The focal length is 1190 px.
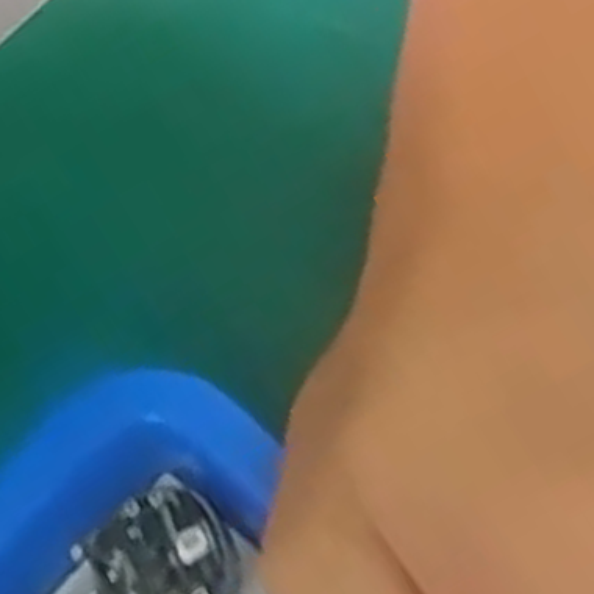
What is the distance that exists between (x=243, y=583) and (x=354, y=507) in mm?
69

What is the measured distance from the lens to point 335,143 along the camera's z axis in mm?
277

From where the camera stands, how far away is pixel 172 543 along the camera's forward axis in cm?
21.8

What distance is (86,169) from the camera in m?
0.296

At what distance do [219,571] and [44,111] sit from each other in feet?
0.445

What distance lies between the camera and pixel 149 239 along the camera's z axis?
0.291 metres

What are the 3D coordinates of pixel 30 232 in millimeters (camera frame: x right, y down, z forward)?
(-65, -16, 294)

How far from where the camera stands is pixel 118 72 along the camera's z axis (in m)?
0.298

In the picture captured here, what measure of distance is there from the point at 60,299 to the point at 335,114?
8.0 cm

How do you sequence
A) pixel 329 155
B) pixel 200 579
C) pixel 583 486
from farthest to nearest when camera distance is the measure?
1. pixel 329 155
2. pixel 200 579
3. pixel 583 486

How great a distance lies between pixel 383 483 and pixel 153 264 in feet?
0.495

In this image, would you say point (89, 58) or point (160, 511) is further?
point (89, 58)

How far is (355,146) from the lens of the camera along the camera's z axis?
0.901ft

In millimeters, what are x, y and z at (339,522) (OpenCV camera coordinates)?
(6, 29, 152)

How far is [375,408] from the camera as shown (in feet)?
0.510

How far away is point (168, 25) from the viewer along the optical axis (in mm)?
295

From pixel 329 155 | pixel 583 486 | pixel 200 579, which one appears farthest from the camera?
pixel 329 155

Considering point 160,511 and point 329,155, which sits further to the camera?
point 329,155

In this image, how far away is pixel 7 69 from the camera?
30.3cm

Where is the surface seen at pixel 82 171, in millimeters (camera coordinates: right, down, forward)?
(-52, -30, 296)

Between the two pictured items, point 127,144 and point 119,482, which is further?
point 127,144

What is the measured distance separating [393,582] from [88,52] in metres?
0.193

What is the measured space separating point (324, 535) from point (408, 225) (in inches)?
2.37
